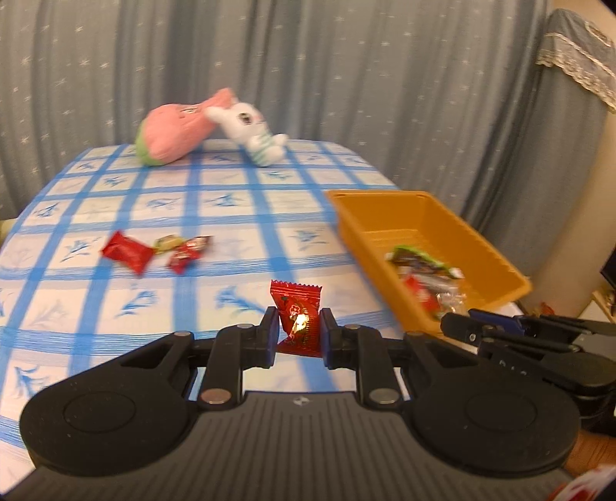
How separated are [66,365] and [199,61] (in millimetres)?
821

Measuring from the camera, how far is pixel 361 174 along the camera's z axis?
2.170 ft

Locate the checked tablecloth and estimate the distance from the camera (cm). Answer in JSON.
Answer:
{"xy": [230, 200], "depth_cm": 46.9}

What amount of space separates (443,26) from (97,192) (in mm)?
1185

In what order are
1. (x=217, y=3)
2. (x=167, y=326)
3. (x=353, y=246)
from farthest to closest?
(x=217, y=3) > (x=353, y=246) > (x=167, y=326)

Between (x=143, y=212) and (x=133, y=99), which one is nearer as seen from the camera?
(x=143, y=212)

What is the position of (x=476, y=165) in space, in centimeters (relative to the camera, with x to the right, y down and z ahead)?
(74.7, -33.2, 102.9)

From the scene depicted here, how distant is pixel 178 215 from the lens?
41.5 cm

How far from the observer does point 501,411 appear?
0.150 ft

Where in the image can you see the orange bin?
[427, 246]

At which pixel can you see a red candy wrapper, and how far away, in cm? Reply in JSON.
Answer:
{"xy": [298, 320], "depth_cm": 14.0}

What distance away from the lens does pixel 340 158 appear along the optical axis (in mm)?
733

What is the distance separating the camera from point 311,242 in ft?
1.358

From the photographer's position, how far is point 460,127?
973mm

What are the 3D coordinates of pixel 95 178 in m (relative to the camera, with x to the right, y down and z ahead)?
(-0.428, -0.137, 0.480)

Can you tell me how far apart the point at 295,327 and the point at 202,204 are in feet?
1.197

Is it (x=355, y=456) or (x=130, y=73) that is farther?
(x=130, y=73)

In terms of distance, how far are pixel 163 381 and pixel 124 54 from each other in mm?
863

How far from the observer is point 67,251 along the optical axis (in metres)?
0.309

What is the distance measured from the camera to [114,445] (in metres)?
0.037
